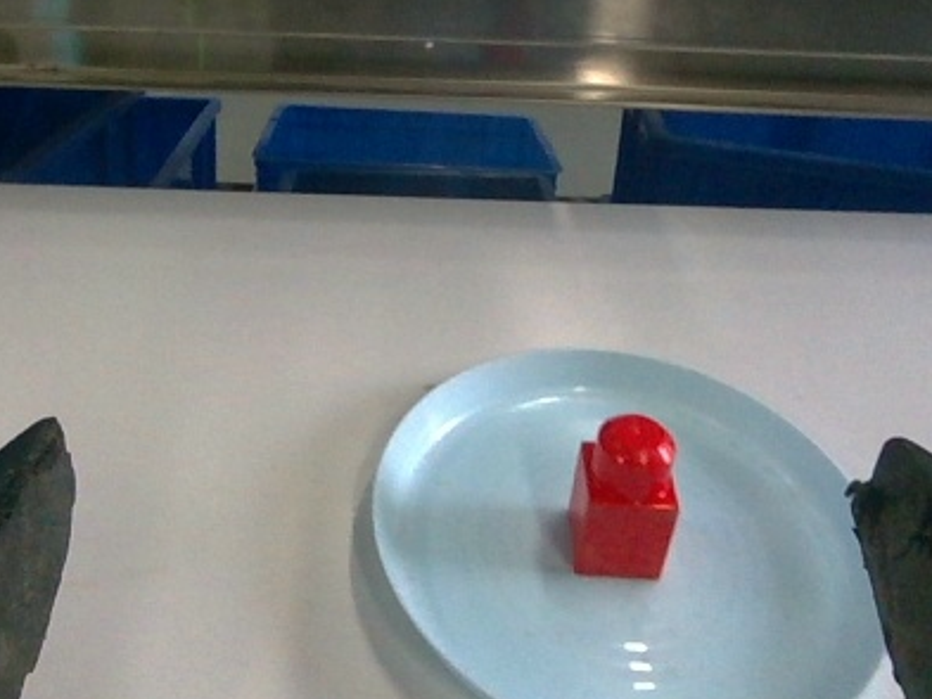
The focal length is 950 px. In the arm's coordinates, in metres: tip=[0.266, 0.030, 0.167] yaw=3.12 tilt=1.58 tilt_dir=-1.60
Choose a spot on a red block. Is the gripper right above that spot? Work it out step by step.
Red block: pixel (624, 498)
Where the gripper would land: below the picture
Gap right in the picture ≈ 0.077 m
Gap up in the picture ≈ 0.161 m
Picture right, in the arm's axes = (cos(yaw), sin(yaw)) = (cos(3.12), sin(3.12)) = (-1.000, 0.022)
Picture up, in the arm's axes = (-sin(yaw), cos(yaw)) = (-0.022, -1.000)
Move = gap right * picture right + gap up * picture up = 0.077 * (-1.000, 0.022) + 0.161 * (-0.022, -1.000) = (-0.081, -0.159) m
New position = tip + move = (0.266, 0.030) + (-0.081, -0.159) = (0.185, -0.129) m
Distance to move = sqrt((-0.081)^2 + (-0.159)^2) = 0.178 m
Lined up (within 0.02 m)? 0.178 >= 0.02, so no
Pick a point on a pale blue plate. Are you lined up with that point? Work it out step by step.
Pale blue plate: pixel (556, 648)
Where the gripper would land: below the picture
Gap right in the picture ≈ 0.053 m
Gap up in the picture ≈ 0.128 m
Picture right, in the arm's axes = (cos(yaw), sin(yaw)) = (cos(3.12), sin(3.12)) = (-1.000, 0.022)
Picture up, in the arm's axes = (-sin(yaw), cos(yaw)) = (-0.022, -1.000)
Move = gap right * picture right + gap up * picture up = 0.053 * (-1.000, 0.022) + 0.128 * (-0.022, -1.000) = (-0.056, -0.127) m
New position = tip + move = (0.266, 0.030) + (-0.056, -0.127) = (0.210, -0.097) m
Distance to move = sqrt((-0.056)^2 + (-0.127)^2) = 0.139 m
Lined up (within 0.02 m)? 0.139 >= 0.02, so no
